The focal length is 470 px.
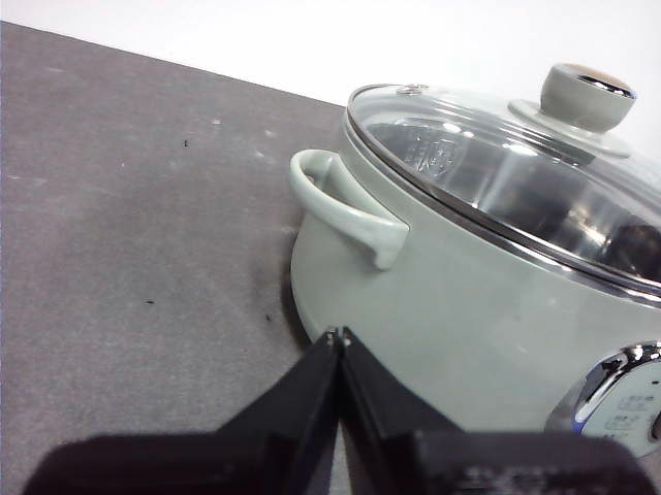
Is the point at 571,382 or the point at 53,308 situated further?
the point at 53,308

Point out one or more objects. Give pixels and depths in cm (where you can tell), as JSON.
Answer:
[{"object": "lid", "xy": [506, 164]}, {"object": "side handle", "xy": [347, 206], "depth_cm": 22.2}]

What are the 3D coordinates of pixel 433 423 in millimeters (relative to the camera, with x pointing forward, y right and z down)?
(81, 16, 30)

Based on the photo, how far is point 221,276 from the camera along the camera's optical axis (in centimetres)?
33.6

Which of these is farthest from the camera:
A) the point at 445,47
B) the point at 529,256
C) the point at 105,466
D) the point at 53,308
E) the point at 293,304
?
the point at 445,47

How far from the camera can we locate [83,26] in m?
0.648

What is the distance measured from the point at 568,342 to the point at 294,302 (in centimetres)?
18.7

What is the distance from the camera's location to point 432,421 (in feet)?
0.269

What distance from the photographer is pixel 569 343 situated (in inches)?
7.91

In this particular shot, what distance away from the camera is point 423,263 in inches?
8.49

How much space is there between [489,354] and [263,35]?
2.074 ft

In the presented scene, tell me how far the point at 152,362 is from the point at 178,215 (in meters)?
0.152

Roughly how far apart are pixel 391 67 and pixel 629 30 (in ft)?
1.346

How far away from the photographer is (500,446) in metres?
0.055

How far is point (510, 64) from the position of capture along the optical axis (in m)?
0.787

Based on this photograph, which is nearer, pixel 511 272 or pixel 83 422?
pixel 511 272

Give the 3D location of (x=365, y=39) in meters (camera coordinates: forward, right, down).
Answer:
(0.725, 0.041, -0.322)

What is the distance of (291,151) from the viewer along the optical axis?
1.813 ft
